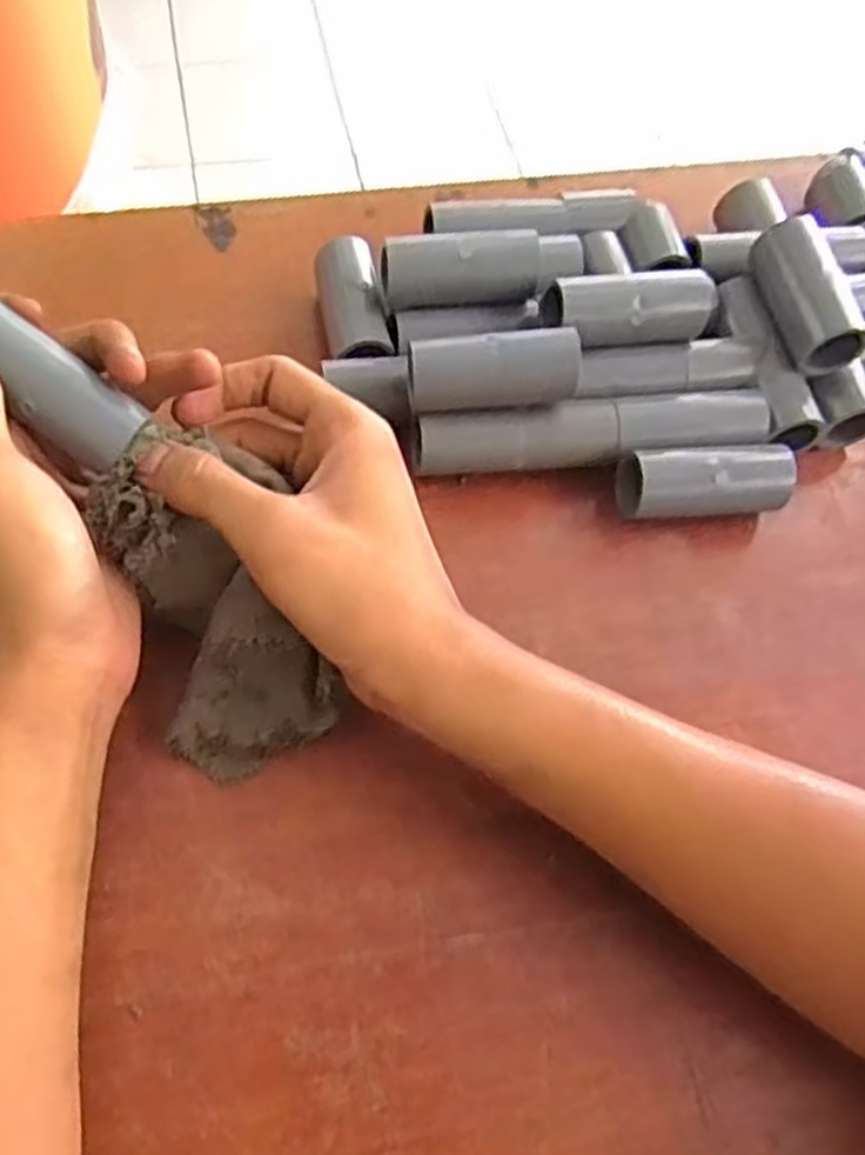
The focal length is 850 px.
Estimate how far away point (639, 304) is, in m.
0.36
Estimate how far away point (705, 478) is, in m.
0.36
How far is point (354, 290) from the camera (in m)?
0.40
